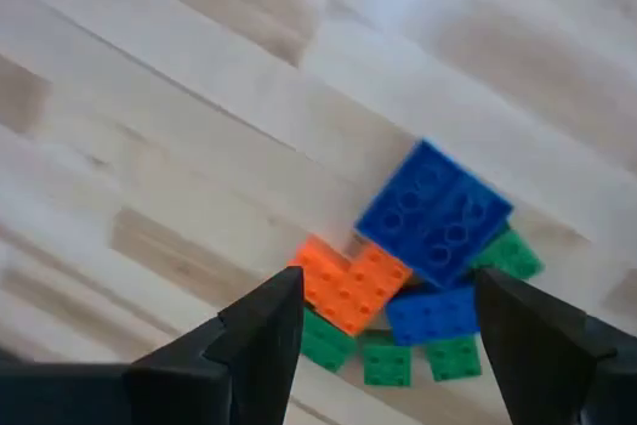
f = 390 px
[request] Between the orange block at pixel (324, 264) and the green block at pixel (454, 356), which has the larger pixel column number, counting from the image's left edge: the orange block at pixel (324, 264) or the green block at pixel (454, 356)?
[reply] the green block
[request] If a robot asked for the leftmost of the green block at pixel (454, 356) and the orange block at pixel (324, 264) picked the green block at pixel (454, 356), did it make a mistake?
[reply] yes
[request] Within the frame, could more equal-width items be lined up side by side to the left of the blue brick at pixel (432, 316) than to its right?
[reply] yes
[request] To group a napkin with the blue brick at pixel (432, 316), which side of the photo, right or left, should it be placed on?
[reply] right
